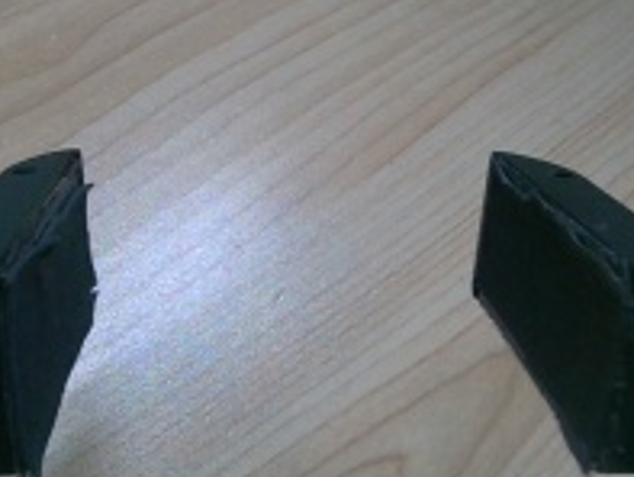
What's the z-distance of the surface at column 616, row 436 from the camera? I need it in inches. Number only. 3.3
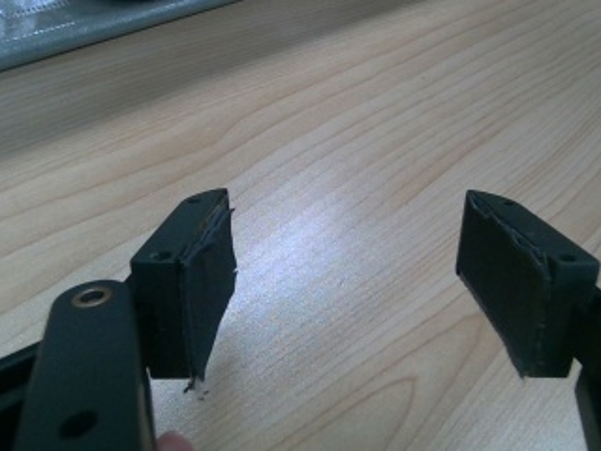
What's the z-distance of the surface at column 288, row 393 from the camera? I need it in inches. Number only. 5.2
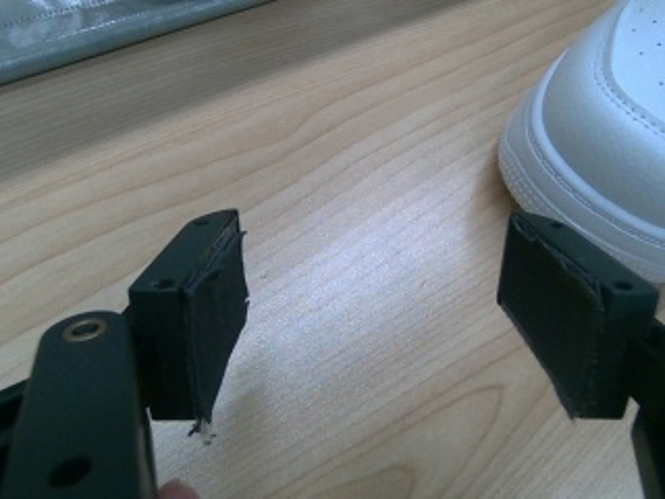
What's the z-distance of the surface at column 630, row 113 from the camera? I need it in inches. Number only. 5.2
